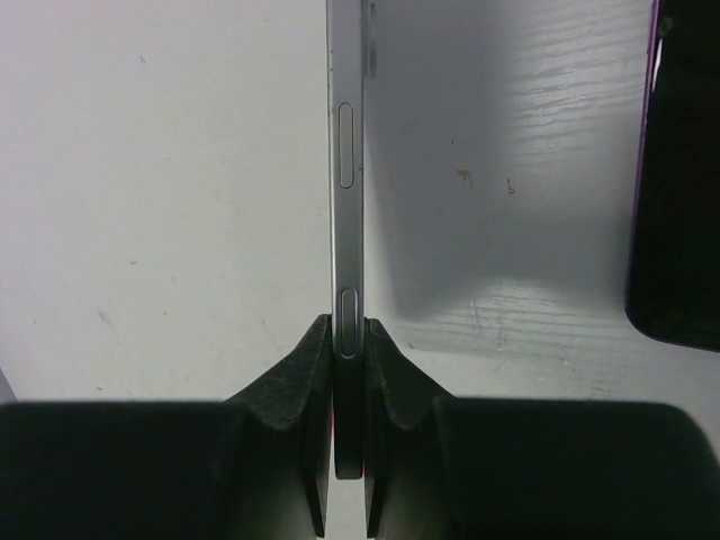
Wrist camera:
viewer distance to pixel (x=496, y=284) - 15.9 centimeters.
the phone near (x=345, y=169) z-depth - 10.2 centimeters.
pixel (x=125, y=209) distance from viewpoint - 29.0 centimeters.
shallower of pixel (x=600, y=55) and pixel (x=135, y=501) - Pixel (x=135, y=501).
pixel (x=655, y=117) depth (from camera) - 11.0 centimeters.
